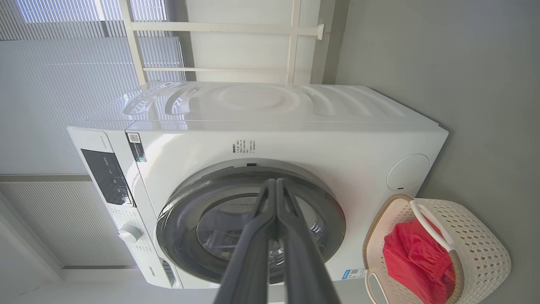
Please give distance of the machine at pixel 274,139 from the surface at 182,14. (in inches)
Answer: The Euclidean distance from the machine at pixel 274,139 to the surface at 182,14 measures 34.3 in.
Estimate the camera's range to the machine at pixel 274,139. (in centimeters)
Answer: Seen from the camera, the machine at pixel 274,139 lies at a depth of 38.7 cm.
